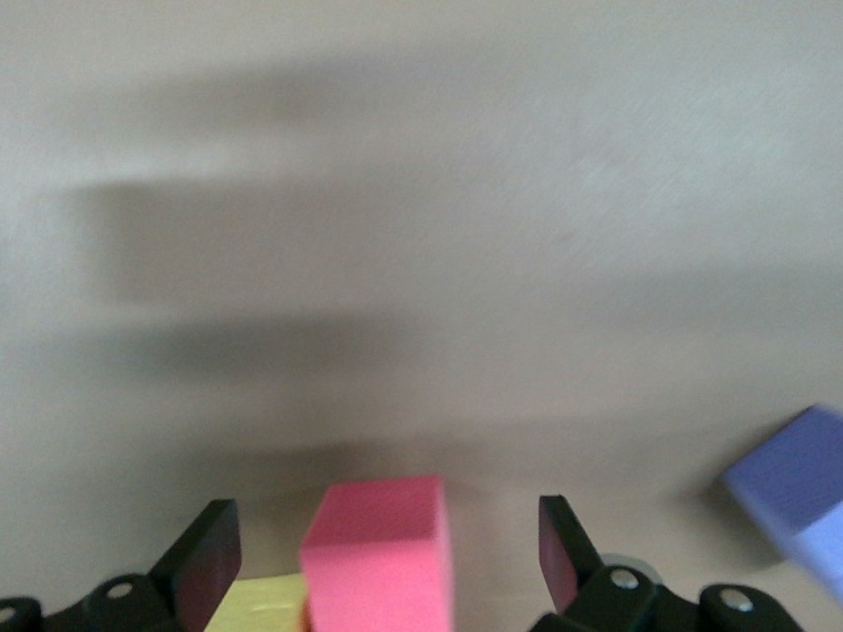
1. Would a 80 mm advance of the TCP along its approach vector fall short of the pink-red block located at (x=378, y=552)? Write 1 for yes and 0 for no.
0
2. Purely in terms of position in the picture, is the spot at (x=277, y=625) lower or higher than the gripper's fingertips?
The spot at (x=277, y=625) is lower in the picture.
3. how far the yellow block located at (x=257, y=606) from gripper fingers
Around 0.147 m, I'd say.
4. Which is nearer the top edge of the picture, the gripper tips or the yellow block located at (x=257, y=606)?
The gripper tips are closer to the top edge than the yellow block located at (x=257, y=606).
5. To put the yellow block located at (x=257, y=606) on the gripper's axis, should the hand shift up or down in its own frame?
It's down in the gripper's frame.
